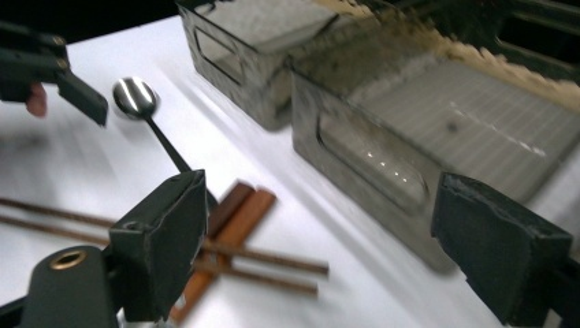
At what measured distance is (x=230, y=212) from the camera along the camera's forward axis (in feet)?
0.66

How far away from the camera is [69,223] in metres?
0.21

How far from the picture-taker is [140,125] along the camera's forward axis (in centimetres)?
27.9

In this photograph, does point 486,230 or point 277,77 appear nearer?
point 486,230

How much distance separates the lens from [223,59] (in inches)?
10.44

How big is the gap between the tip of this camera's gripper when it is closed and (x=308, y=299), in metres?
0.09

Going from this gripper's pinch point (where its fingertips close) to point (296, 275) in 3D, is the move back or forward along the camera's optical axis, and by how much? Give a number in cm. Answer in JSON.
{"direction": "forward", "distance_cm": 6.9}

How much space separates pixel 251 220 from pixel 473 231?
0.462ft

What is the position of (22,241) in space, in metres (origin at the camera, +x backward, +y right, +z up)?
(-0.201, -0.182, -0.052)

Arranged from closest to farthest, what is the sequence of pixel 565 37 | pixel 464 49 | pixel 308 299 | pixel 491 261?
pixel 491 261, pixel 308 299, pixel 565 37, pixel 464 49

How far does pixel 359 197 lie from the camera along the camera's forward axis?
20.5cm

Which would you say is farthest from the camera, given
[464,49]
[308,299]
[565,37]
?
[464,49]

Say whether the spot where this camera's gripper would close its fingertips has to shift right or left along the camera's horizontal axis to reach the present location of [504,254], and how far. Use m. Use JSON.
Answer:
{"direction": "right", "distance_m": 0.041}

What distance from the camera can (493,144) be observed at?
0.826 feet

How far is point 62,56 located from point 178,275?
0.23 metres

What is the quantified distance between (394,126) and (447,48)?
14.9 cm

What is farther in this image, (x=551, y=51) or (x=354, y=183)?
(x=551, y=51)

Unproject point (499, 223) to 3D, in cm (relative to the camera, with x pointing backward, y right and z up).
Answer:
(-6.9, 4.9, -1.4)

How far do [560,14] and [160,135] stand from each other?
378 mm

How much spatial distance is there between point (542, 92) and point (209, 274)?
352mm

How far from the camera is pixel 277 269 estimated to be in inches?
7.23

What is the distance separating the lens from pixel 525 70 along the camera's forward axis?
303 millimetres

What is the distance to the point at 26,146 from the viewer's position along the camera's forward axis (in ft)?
0.86

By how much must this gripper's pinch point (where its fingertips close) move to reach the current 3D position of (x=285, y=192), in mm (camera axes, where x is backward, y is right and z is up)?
(-111, -12, -12)

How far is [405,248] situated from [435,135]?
118 mm

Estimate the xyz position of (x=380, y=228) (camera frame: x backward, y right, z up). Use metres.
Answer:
(-0.200, 0.062, -0.043)

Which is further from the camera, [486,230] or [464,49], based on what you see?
[464,49]
